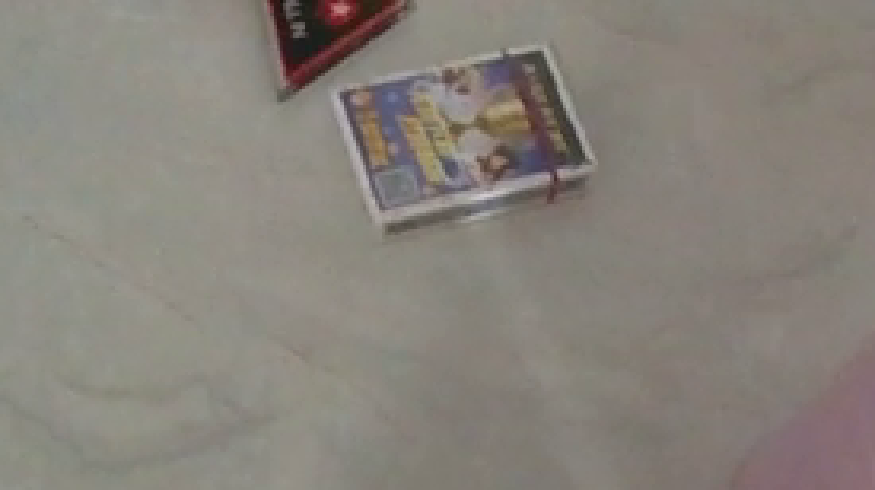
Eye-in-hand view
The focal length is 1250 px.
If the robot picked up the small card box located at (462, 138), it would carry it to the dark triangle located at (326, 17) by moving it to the left in the frame.
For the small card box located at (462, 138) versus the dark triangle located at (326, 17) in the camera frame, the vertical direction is down.
